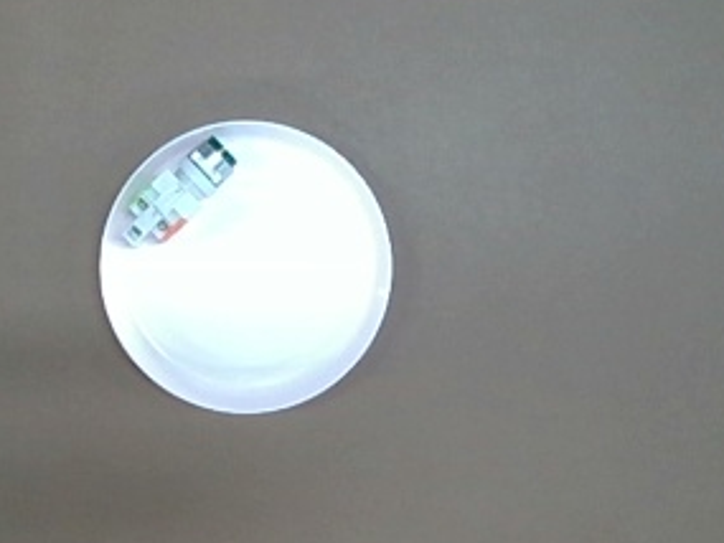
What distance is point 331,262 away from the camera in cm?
63.7

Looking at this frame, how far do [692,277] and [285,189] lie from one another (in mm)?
269

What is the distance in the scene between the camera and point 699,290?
0.668m

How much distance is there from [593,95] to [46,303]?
0.373 metres

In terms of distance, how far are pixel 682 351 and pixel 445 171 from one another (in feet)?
0.641

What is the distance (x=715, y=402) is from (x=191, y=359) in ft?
1.133

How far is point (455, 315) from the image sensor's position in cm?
65.2

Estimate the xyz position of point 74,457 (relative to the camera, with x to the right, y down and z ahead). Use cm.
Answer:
(-19.1, 12.4, 63.1)

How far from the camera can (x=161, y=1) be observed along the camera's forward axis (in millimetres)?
625

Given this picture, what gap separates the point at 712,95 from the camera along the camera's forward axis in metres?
0.663

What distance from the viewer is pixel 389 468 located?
25.68 inches

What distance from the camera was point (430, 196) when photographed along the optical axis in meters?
0.647

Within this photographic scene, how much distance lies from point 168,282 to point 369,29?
204mm

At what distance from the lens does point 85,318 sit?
2.060 feet

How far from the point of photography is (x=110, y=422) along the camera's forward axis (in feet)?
2.075

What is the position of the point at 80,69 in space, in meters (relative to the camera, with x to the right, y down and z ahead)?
(-0.179, -0.128, 0.621)

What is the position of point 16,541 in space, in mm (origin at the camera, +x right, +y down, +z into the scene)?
(-233, 182, 629)

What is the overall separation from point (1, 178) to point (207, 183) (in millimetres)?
137
